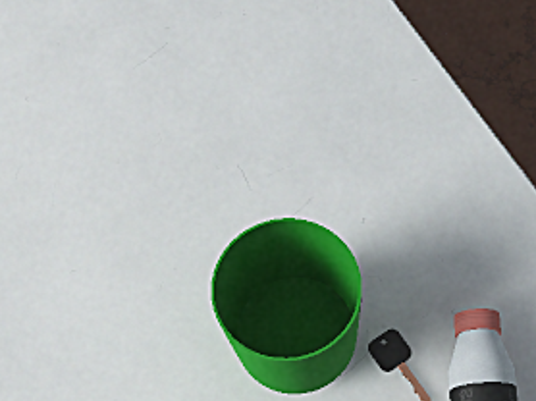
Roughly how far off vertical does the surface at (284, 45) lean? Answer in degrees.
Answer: 90
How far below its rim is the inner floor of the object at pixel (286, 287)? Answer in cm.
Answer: 9.4
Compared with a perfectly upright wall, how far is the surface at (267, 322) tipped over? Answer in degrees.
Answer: 90
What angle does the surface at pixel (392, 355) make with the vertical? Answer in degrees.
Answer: 89
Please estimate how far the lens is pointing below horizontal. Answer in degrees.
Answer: 65
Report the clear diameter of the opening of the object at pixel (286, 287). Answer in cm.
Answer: 8.4
